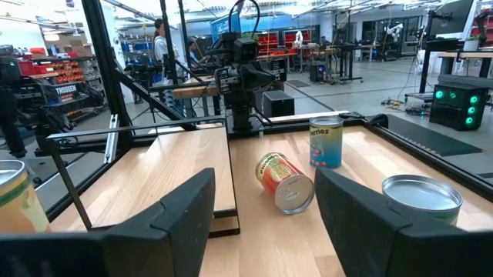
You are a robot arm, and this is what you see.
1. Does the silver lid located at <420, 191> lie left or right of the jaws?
To reach the silver lid located at <420, 191>, the hand has to go right.
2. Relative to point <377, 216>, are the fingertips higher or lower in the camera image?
The fingertips are higher in the camera image.
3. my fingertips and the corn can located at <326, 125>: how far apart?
Straight-line range from the fingertips to the corn can located at <326, 125>: 408 mm.
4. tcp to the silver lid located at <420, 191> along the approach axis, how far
The silver lid located at <420, 191> lies ahead of the gripper tips, along the gripper axis, by 126 mm.
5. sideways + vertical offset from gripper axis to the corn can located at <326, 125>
The alignment correction needed for the corn can located at <326, 125> in gripper coordinates is 144 mm to the right and 95 mm down.
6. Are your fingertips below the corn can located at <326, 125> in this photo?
Yes.
